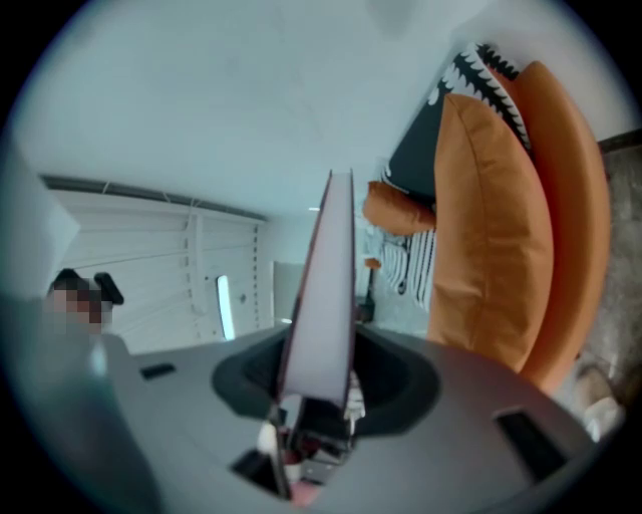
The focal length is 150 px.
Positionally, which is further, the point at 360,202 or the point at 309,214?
the point at 309,214

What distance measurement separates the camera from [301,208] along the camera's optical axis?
7.247 ft

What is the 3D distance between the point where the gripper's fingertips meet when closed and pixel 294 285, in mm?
3833

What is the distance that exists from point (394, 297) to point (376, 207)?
181.9 centimetres

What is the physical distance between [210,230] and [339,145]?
248.6 cm

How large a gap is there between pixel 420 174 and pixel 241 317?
154.96 inches

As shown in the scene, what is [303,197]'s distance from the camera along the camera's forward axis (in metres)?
1.509

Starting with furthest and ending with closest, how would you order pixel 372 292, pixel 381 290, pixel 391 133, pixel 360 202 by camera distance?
pixel 372 292 → pixel 381 290 → pixel 360 202 → pixel 391 133

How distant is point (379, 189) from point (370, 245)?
89.2cm

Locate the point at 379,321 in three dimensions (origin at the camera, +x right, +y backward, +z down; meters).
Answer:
(1.055, -2.651, 1.288)

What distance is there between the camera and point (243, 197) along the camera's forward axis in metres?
1.631

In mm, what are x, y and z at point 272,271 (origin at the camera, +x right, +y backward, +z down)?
(-1349, -3767, 442)

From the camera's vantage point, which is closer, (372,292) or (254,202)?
(254,202)

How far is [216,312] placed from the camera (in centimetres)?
229.0

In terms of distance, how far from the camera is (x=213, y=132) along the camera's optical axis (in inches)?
16.18

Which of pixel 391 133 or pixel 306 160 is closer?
pixel 391 133

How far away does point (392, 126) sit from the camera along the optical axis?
36.3 centimetres

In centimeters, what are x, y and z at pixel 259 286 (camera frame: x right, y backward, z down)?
(-175.1, -381.7, 86.4)

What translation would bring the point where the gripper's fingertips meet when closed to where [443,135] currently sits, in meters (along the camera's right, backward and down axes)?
(0.196, -0.056, -0.243)

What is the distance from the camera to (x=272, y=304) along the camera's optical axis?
3.912m

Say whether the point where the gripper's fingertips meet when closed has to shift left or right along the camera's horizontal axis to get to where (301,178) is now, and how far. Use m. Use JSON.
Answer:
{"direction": "left", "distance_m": 0.151}

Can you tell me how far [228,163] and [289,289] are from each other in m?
3.458

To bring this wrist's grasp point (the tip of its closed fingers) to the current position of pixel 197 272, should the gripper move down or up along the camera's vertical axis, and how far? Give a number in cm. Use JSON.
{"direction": "down", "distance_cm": 19.7}

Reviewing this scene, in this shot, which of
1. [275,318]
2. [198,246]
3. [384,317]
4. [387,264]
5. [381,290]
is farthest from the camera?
[275,318]

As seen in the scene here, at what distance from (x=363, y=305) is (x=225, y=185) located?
3.161 meters

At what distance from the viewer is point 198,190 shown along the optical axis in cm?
123.8

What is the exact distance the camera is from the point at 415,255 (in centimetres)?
80.9
